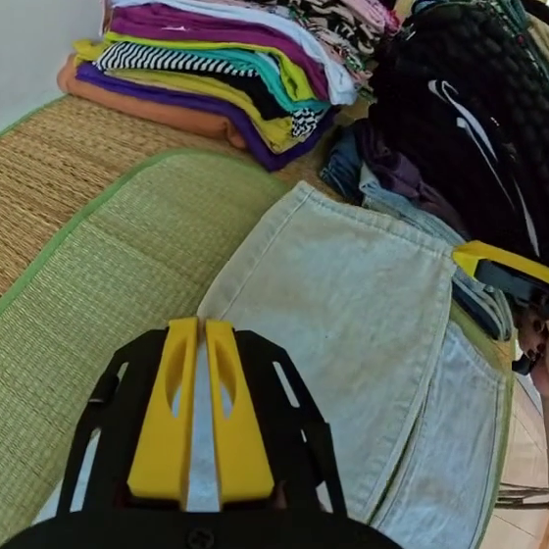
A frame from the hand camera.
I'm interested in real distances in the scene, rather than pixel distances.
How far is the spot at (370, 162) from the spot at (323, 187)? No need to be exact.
8cm

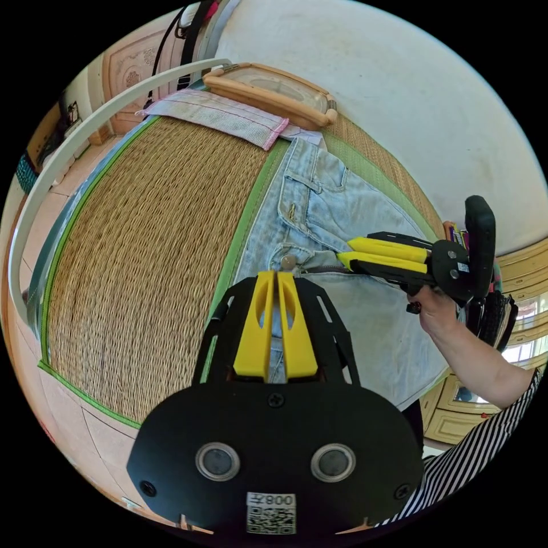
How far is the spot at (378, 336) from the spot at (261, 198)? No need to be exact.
28cm

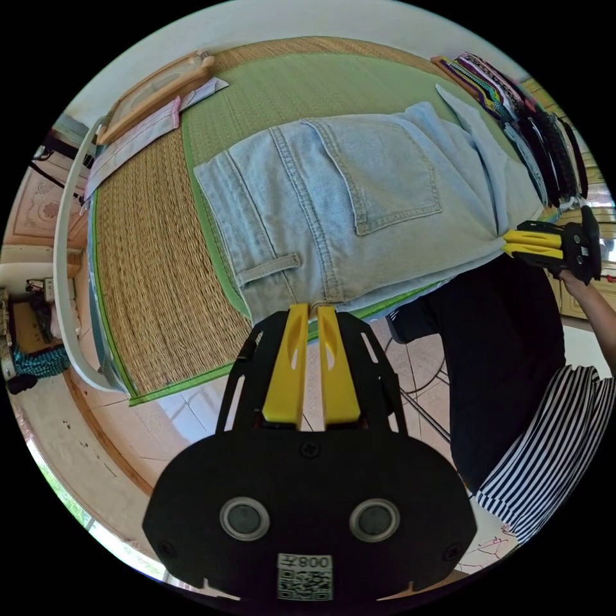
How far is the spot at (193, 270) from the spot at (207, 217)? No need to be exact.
7cm

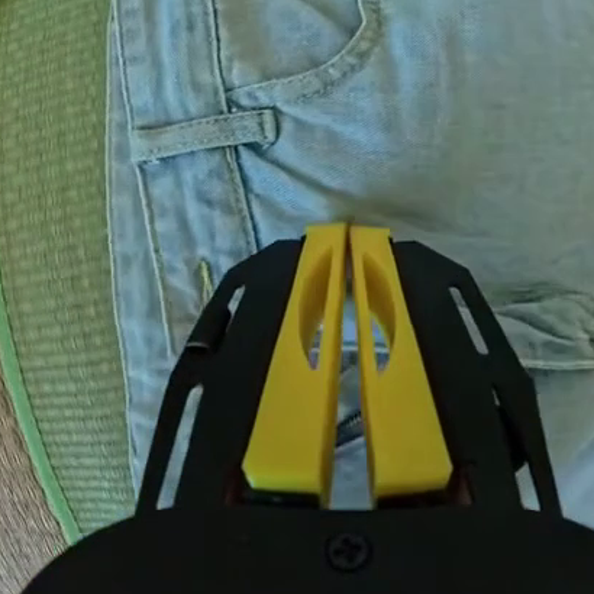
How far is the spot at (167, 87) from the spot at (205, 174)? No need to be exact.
4cm

